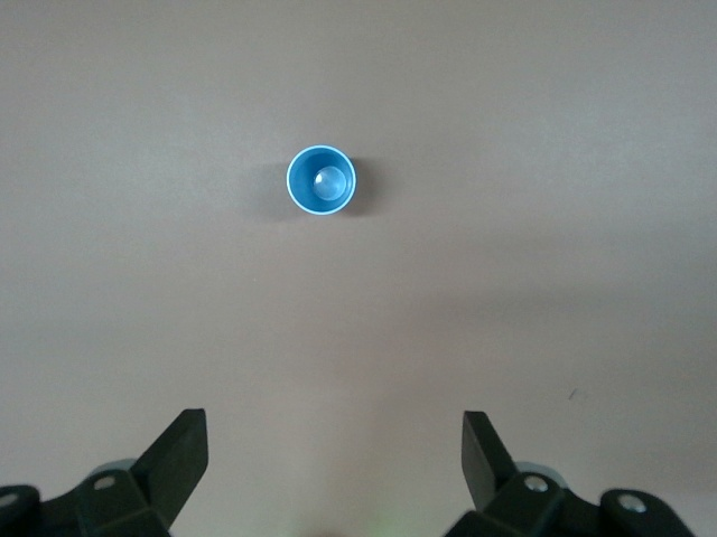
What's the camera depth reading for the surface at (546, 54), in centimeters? about 56.2 cm
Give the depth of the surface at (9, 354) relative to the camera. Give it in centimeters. about 63.3 cm
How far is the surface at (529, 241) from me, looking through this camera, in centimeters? about 60.4 cm
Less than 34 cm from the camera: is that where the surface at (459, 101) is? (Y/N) N
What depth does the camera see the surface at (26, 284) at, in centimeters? about 61.5 cm
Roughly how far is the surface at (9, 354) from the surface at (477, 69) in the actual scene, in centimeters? about 77.6 cm
